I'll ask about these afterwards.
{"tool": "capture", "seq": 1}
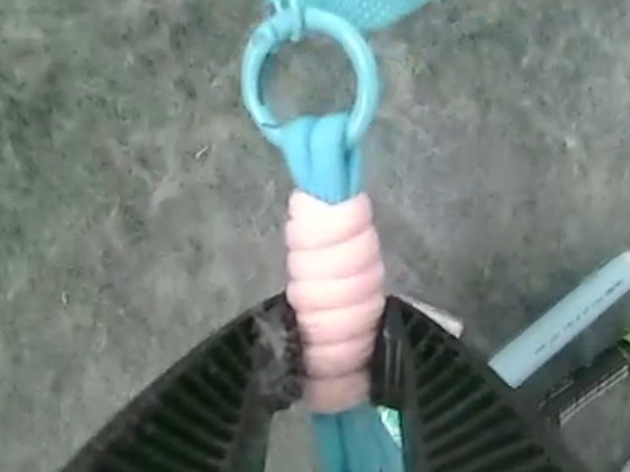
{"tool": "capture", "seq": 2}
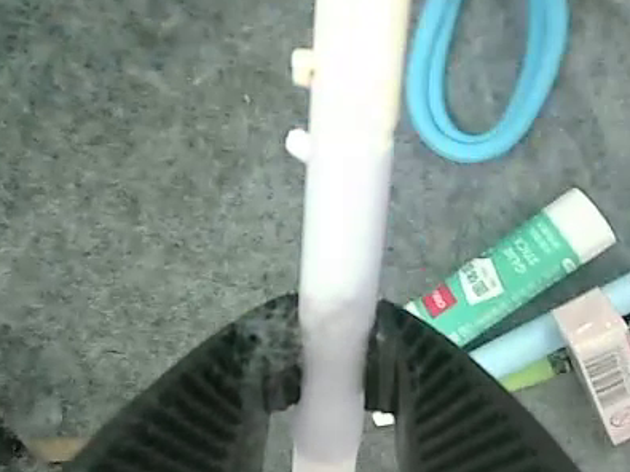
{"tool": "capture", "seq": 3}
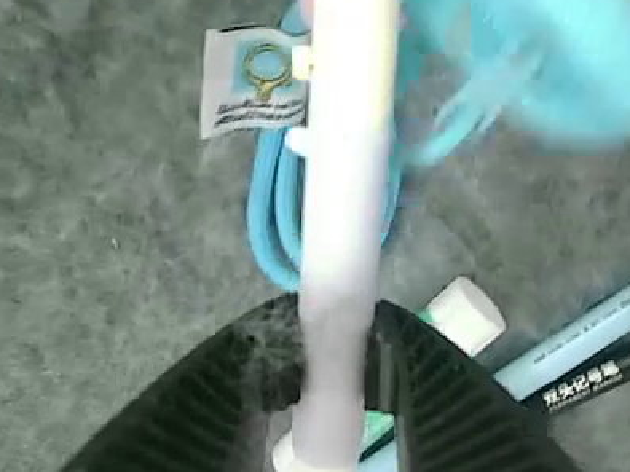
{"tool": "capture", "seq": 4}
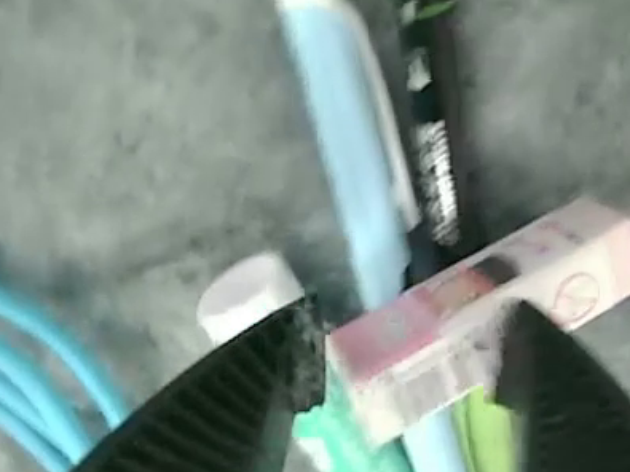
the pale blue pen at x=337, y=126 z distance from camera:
12.7 cm
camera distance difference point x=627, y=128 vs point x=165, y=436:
3.5 cm
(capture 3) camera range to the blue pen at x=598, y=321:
21.4 cm
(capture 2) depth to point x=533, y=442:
9.5 cm
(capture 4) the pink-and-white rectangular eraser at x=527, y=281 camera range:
12.8 cm
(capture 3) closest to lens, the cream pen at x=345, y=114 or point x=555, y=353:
The cream pen at x=345, y=114
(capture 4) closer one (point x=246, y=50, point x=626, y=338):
Point x=246, y=50
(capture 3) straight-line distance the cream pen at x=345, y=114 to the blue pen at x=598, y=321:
14.1 cm
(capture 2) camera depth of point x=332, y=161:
10.5 cm
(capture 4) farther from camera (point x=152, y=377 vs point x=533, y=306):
Point x=152, y=377
